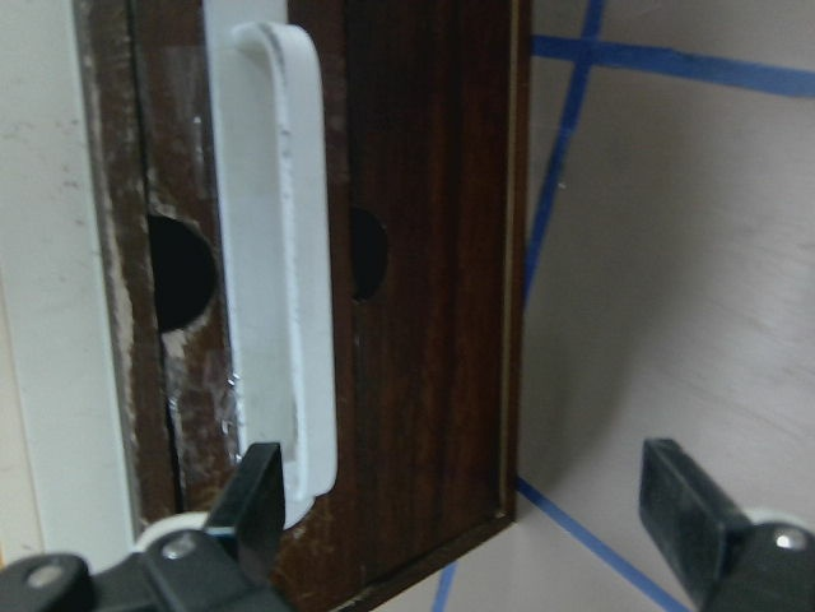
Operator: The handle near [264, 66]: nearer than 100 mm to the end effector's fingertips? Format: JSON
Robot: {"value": false}
